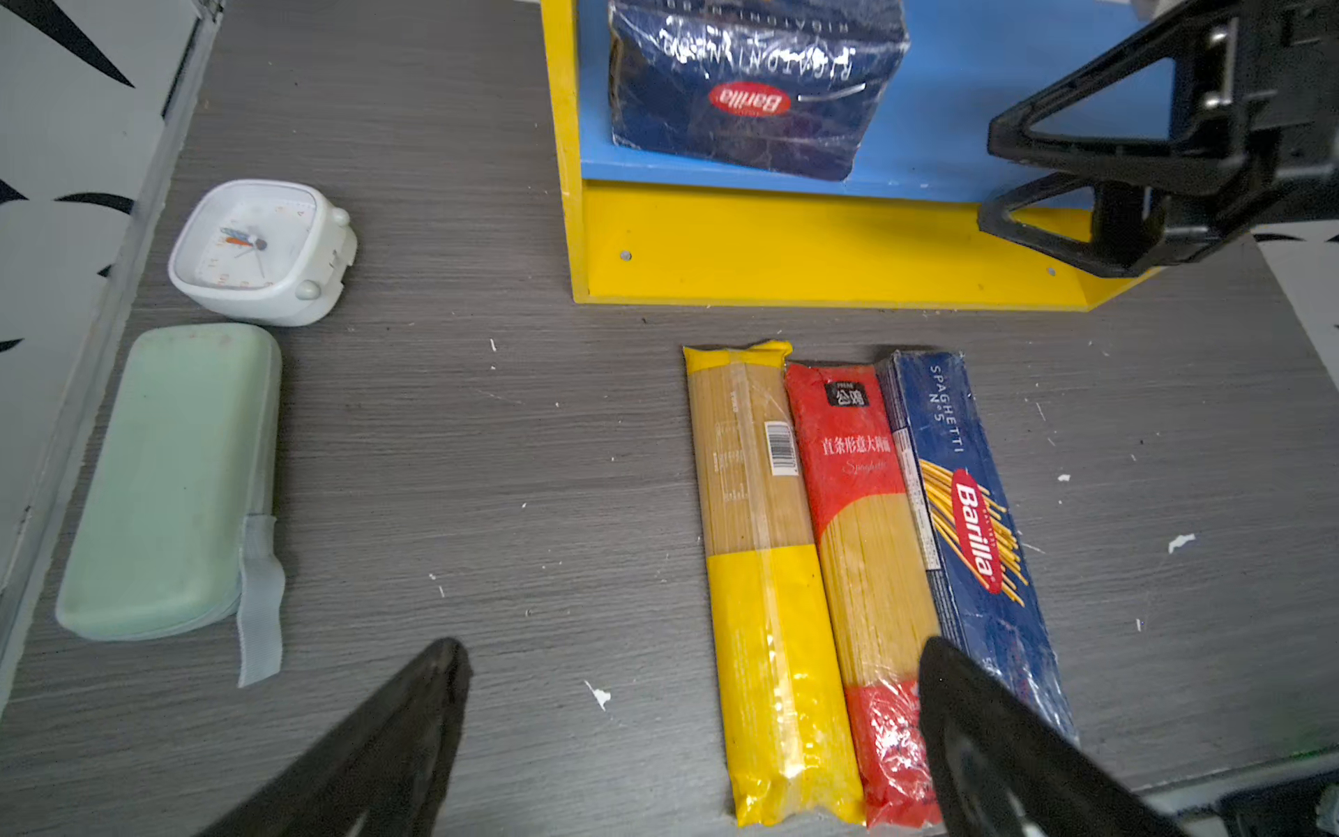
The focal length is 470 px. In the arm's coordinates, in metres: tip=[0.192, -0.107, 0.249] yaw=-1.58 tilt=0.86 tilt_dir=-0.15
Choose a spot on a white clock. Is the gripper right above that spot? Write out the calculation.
White clock: pixel (256, 249)
Spot straight below the gripper: (625, 624)
Error right in the image ≈ -0.262 m
Error up in the image ≈ 0.225 m
Image right, in the arm's axes = (cos(yaw), sin(yaw)) = (cos(-1.58), sin(-1.58)) = (-0.009, -1.000)
Image up, in the arm's axes = (-sin(yaw), cos(yaw)) = (1.000, -0.009)
Move = error right × image right + error up × image up = -0.262 × (-0.009, -1.000) + 0.225 × (1.000, -0.009) = (0.227, 0.260) m
New position = tip + move = (0.192, -0.107) + (0.227, 0.260) = (0.419, 0.153) m
Distance to move = √(0.227² + 0.260²) = 0.345 m
Lined up (within 0.02 m)? 0.345 ≥ 0.02, so no
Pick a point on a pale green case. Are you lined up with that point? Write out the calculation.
Pale green case: pixel (169, 479)
Spot straight below the gripper: (625, 624)
Error right in the image ≈ -0.261 m
Error up in the image ≈ 0.076 m
Image right, in the arm's axes = (cos(yaw), sin(yaw)) = (cos(-1.58), sin(-1.58)) = (-0.009, -1.000)
Image up, in the arm's axes = (-sin(yaw), cos(yaw)) = (1.000, -0.009)
Move = error right × image right + error up × image up = -0.261 × (-0.009, -1.000) + 0.076 × (1.000, -0.009) = (0.078, 0.260) m
New position = tip + move = (0.192, -0.107) + (0.078, 0.260) = (0.270, 0.153) m
Distance to move = √(0.078² + 0.260²) = 0.271 m
Lined up (within 0.02 m)? 0.271 ≥ 0.02, so no
